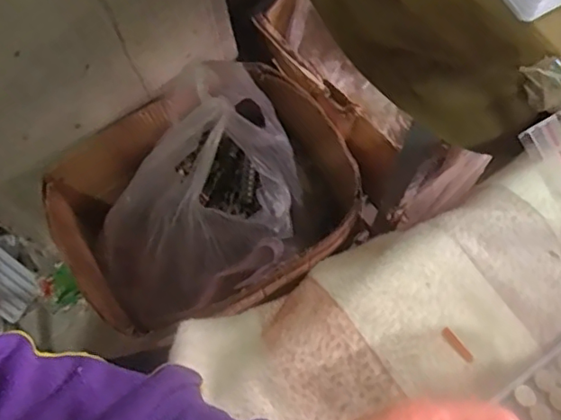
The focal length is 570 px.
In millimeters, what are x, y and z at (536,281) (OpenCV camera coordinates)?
(147, 41, 323)

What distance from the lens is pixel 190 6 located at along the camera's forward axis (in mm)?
788

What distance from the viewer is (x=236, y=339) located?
0.376 meters

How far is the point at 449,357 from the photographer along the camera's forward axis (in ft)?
1.017

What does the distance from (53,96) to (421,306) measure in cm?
60.9

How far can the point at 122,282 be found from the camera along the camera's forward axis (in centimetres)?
86.9

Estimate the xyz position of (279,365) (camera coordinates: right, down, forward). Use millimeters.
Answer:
(0, 87, 318)

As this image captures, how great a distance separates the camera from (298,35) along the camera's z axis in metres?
0.986

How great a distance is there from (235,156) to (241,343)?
615mm

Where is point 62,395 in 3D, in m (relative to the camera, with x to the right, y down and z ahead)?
(-0.108, 0.092, 0.288)

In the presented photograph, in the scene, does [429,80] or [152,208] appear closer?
[429,80]

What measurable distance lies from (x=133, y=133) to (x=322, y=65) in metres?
0.351

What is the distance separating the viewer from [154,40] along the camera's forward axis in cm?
80.4

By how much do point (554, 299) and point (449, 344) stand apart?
66 millimetres

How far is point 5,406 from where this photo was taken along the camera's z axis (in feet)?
0.929

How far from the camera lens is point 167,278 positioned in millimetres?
822

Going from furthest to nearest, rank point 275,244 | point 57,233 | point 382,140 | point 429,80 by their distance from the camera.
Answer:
point 382,140, point 57,233, point 275,244, point 429,80

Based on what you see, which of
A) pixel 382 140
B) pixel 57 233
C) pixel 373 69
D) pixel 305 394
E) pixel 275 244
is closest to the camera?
pixel 305 394

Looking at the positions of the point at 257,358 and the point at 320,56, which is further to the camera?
the point at 320,56

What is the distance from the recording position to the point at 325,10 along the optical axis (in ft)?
1.804

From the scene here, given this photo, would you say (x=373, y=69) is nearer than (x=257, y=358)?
No

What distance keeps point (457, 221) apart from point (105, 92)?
2.061ft

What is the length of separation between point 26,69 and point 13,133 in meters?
0.106
